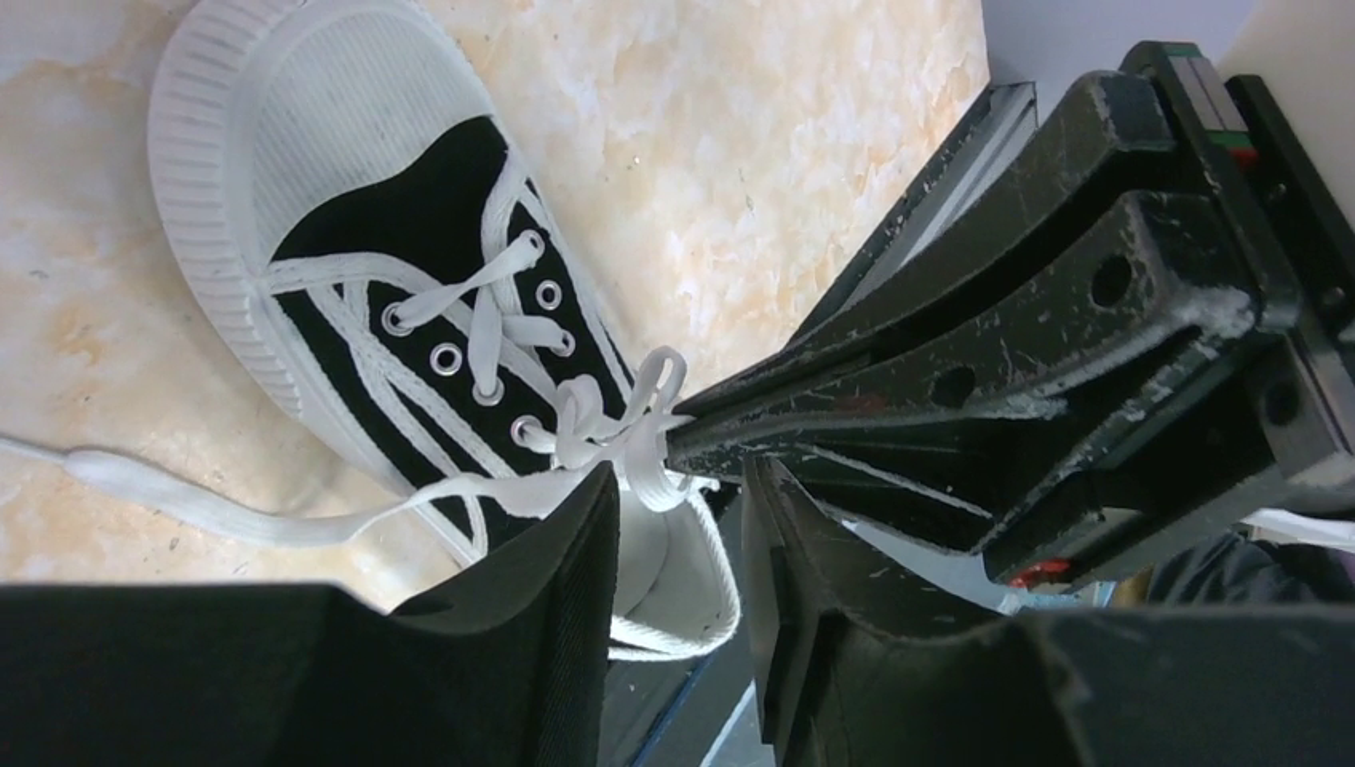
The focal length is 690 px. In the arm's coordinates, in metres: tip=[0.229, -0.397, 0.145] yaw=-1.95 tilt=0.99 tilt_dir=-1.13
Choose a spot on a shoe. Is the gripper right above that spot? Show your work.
Shoe: at (387, 280)
Spot straight below the gripper: (527, 420)
Offset right in the picture ≈ -0.026 m
Offset up in the picture ≈ 0.039 m
Picture right, in the arm's axes = (cos(yaw), sin(yaw)) = (cos(-1.95), sin(-1.95)) = (-0.370, -0.929)
Picture up, in the arm's axes = (-sin(yaw), cos(yaw)) = (0.929, -0.370)
Move = offset right · picture right + offset up · picture up = -0.026 · (-0.370, -0.929) + 0.039 · (0.929, -0.370) = (0.046, 0.010) m
Goal = tip + move = (0.229, -0.397) + (0.046, 0.010) = (0.275, -0.387) m
Distance to move = √(0.046² + 0.010²) = 0.047 m
Lined up (within 0.02 m)? 0.047 ≥ 0.02, so no
